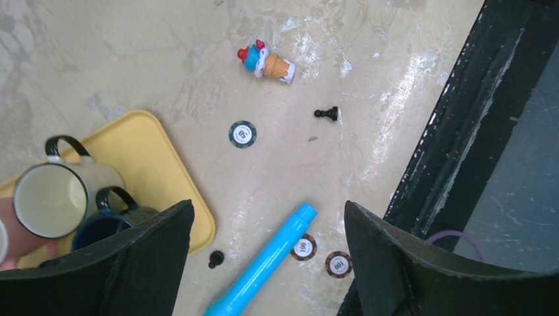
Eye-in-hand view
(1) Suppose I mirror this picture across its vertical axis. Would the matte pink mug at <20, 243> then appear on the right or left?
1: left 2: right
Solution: 2: right
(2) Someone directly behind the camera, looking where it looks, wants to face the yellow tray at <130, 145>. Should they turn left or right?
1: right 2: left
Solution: 2: left
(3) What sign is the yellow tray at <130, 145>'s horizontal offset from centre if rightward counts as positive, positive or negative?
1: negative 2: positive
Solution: 1: negative
